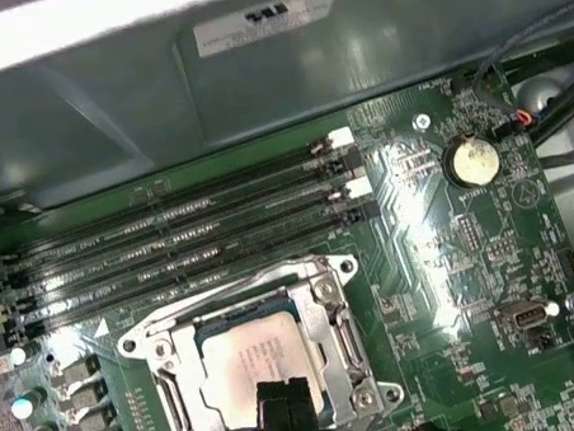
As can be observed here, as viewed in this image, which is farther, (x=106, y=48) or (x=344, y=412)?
(x=344, y=412)

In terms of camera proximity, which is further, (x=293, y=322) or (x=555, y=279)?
(x=555, y=279)

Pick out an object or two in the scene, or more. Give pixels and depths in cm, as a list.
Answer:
- cpu cover (340,326): 20.5 cm

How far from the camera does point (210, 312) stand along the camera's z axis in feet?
0.663

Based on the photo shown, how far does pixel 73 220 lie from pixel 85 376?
0.203ft

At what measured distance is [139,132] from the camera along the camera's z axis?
148 millimetres

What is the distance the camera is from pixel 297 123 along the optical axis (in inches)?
8.26

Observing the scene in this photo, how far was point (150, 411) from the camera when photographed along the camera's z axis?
20.0 cm

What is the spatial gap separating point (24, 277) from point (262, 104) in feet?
0.385

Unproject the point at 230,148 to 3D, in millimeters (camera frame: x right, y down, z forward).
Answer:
(-24, -28, 210)

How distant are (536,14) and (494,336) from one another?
0.418 feet

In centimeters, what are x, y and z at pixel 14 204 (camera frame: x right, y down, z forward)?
(-10.5, -0.4, 18.8)

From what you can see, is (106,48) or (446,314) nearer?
(106,48)

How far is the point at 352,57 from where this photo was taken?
151 millimetres

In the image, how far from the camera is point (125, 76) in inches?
4.07

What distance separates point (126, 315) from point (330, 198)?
0.096 m

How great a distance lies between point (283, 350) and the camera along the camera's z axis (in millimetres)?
200

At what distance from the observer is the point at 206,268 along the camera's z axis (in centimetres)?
20.4
